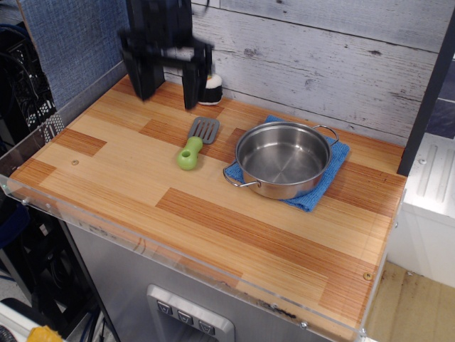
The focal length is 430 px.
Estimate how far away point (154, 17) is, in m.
0.39
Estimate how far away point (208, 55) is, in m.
0.40
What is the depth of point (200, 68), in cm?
41.2
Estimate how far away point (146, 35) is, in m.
0.41
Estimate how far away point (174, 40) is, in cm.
40.6
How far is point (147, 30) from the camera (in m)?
0.40
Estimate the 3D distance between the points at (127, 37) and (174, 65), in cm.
5.3
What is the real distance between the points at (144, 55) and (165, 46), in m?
0.04
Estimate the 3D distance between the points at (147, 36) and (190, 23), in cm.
4.8
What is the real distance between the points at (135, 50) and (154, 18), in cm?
4.8
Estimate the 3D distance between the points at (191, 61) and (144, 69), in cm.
6.1
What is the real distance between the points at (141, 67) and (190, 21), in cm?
6.7
